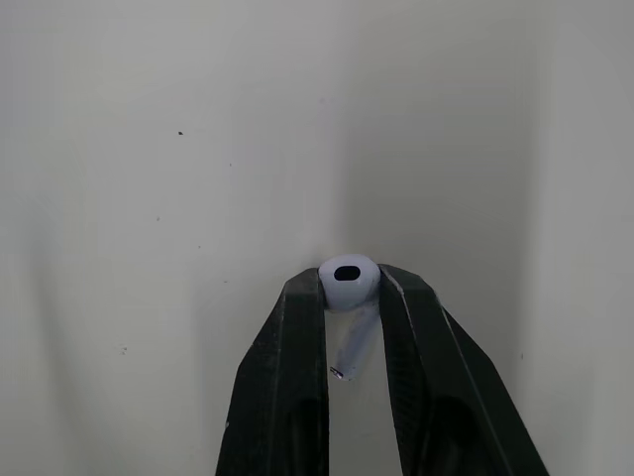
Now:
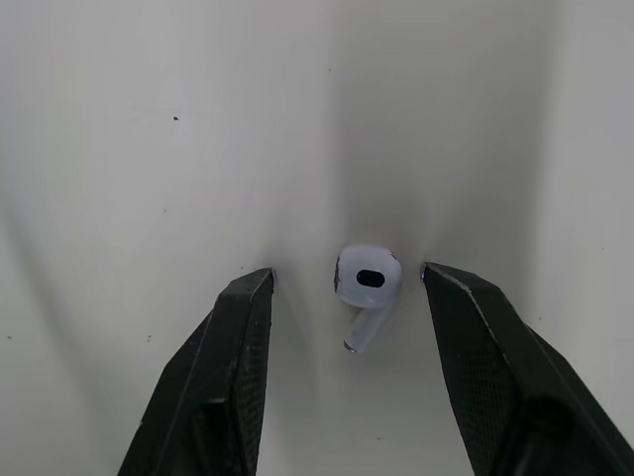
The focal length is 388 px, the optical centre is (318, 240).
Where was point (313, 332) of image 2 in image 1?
hidden
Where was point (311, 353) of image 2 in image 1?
hidden
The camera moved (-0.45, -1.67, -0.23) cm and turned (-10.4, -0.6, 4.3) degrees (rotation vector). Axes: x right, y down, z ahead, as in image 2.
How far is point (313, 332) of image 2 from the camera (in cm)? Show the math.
Same point in image 1: hidden, so can't triangulate
Depth ≈ 10.7 cm
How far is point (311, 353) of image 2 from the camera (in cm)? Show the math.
Same point in image 1: hidden, so can't triangulate
Depth ≈ 10.9 cm
